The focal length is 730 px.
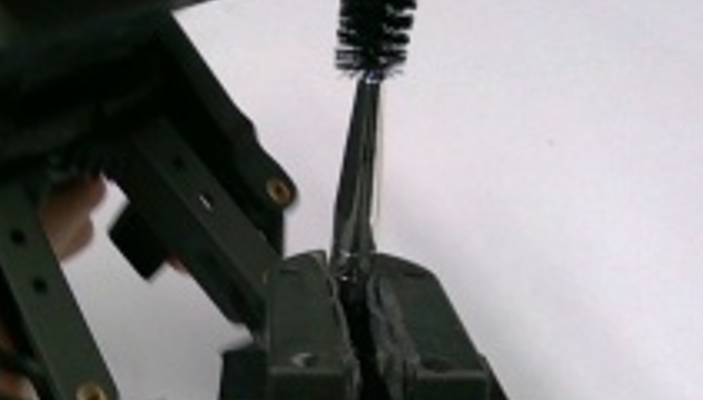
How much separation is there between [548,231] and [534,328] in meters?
0.054

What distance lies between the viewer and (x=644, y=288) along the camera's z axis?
0.300 metres

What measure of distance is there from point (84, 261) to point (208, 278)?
0.604 feet

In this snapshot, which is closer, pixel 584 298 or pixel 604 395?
pixel 604 395

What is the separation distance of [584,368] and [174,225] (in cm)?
17.6

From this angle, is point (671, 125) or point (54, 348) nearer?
point (54, 348)

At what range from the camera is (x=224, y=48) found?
1.504 feet

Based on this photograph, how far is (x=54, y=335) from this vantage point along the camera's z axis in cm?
13.2

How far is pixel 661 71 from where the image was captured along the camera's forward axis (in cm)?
40.6

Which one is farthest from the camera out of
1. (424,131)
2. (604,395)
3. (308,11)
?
(308,11)

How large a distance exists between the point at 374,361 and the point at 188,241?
0.091 m

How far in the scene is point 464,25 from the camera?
457 millimetres

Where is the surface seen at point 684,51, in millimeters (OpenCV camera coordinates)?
(178, -79, 418)

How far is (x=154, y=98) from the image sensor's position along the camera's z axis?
16.8 centimetres

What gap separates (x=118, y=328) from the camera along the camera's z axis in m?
0.301

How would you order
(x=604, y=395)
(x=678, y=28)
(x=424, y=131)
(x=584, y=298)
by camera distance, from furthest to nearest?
(x=678, y=28) → (x=424, y=131) → (x=584, y=298) → (x=604, y=395)

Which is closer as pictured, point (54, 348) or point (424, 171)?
point (54, 348)

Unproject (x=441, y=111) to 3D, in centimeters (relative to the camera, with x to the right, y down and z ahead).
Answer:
(4.6, -4.6, 39.7)

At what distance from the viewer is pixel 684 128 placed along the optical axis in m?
0.370

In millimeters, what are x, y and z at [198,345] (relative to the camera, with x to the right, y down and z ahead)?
(-64, 60, 292)

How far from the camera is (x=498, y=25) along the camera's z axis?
0.454 meters

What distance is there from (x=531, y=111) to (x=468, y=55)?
62mm

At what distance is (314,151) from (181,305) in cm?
11.3
